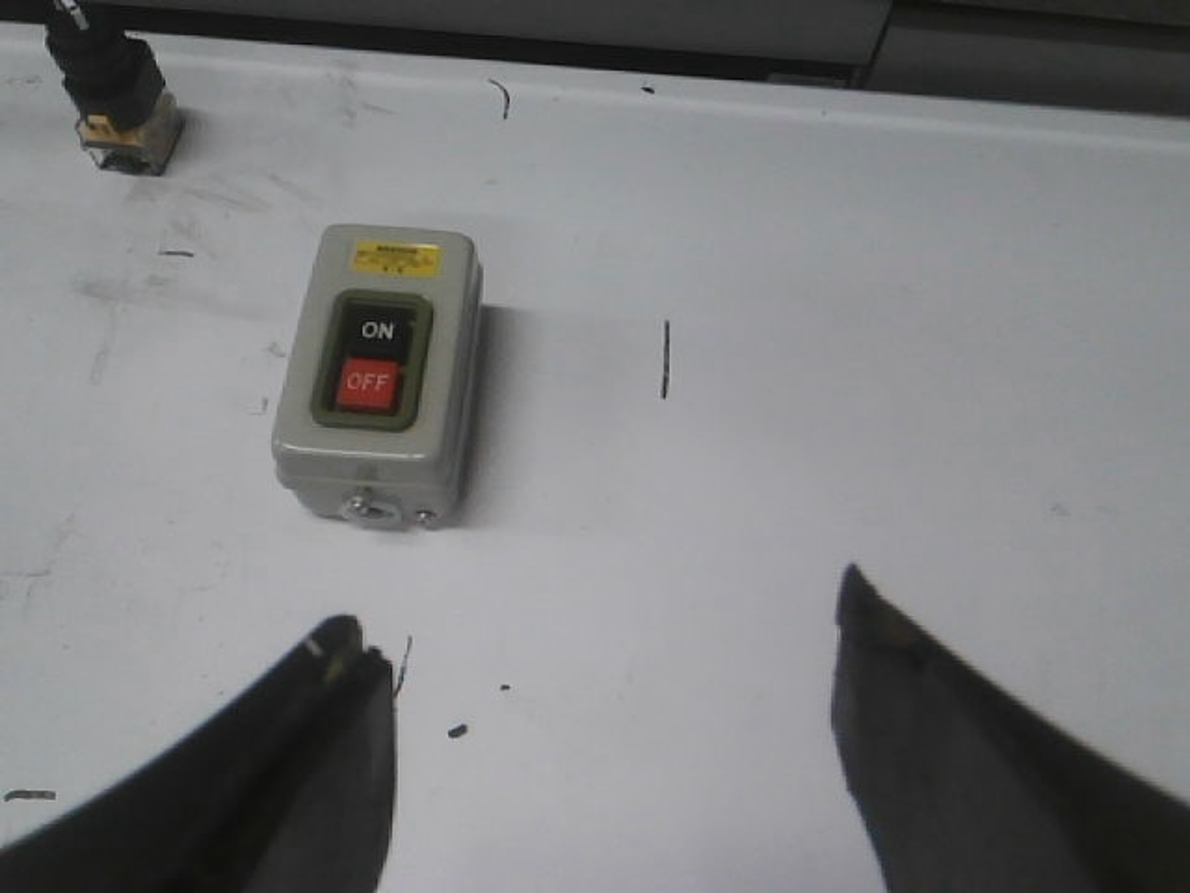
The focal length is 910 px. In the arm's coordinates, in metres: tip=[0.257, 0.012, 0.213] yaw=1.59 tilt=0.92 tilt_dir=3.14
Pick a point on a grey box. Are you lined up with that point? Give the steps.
Grey box: at (378, 378)
Where the gripper would land if lowered straight down: (597, 871)
Offset right in the picture ≈ -0.069 m
Offset up in the picture ≈ 0.136 m
Picture right, in the arm's axes = (cos(yaw), sin(yaw)) = (cos(1.59), sin(1.59)) = (-0.019, 1.000)
Picture up, in the arm's axes = (-sin(yaw), cos(yaw)) = (-1.000, -0.019)
Move = offset right × picture right + offset up × picture up = -0.069 × (-0.019, 1.000) + 0.136 × (-1.000, -0.019) = (-0.135, -0.072) m
Goal = tip + move = (0.257, 0.012) + (-0.135, -0.072) = (0.122, -0.060) m
Length of the move = √((-0.135)² + (-0.072)²) = 0.153 m
Lined up (within 0.02 m)? 0.153 ≥ 0.02, so no
